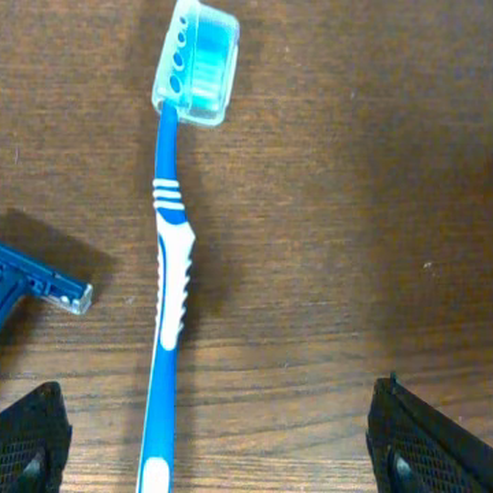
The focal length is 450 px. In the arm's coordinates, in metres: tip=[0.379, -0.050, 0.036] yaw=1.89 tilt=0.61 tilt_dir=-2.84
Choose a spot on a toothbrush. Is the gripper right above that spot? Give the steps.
Toothbrush: pixel (200, 48)
Going straight down, the gripper lands at: (217, 377)
Error right in the image ≈ -0.007 m
Error up in the image ≈ 0.101 m
Image right, in the arm's axes = (cos(yaw), sin(yaw)) = (cos(1.89), sin(1.89)) = (-0.314, 0.949)
Image up, in the arm's axes = (-sin(yaw), cos(yaw)) = (-0.949, -0.314)
Move = error right × image right + error up × image up = -0.007 × (-0.314, 0.949) + 0.101 × (-0.949, -0.314) = (-0.094, -0.038) m
Target = tip + move = (0.379, -0.050) + (-0.094, -0.038) = (0.285, -0.088) m
Distance to move = √((-0.094)² + (-0.038)²) = 0.101 m
Lined up (within 0.02 m)? 0.101 ≥ 0.02, so no
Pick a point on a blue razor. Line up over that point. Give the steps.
Blue razor: pixel (23, 275)
Going straight down, the gripper lands at: (217, 377)
Error right in the image ≈ -0.057 m
Error up in the image ≈ 0.031 m
Image right, in the arm's axes = (cos(yaw), sin(yaw)) = (cos(1.89), sin(1.89)) = (-0.314, 0.949)
Image up, in the arm's axes = (-sin(yaw), cos(yaw)) = (-0.949, -0.314)
Move = error right × image right + error up × image up = -0.057 × (-0.314, 0.949) + 0.031 × (-0.949, -0.314) = (-0.012, -0.064) m
Target = tip + move = (0.379, -0.050) + (-0.012, -0.064) = (0.367, -0.114) m
Distance to move = √((-0.012)² + (-0.064)²) = 0.065 m
Lined up to begin with (within 0.02 m)? 0.065 ≥ 0.02, so no
